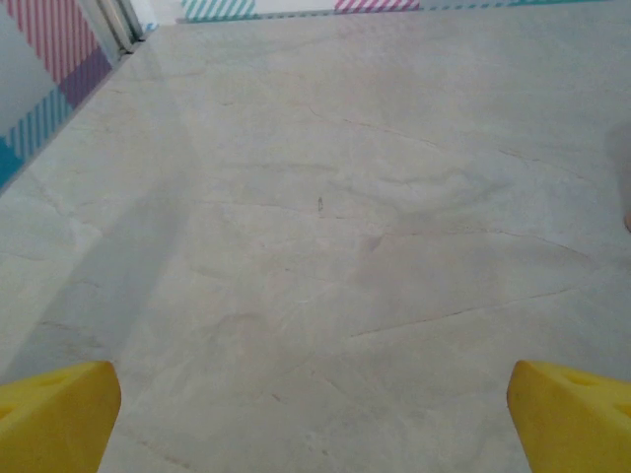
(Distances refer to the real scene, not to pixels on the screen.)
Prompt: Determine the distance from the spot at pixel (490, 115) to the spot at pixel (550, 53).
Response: It comes to 10 cm.

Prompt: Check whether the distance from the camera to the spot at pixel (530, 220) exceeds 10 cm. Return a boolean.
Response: true

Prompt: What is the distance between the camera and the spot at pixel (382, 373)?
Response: Approximately 16 cm.

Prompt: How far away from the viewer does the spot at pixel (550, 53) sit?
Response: Close to 29 cm.

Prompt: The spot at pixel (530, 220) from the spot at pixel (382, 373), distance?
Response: It comes to 11 cm.

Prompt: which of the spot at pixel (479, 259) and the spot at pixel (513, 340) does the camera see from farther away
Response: The more distant is the spot at pixel (479, 259).

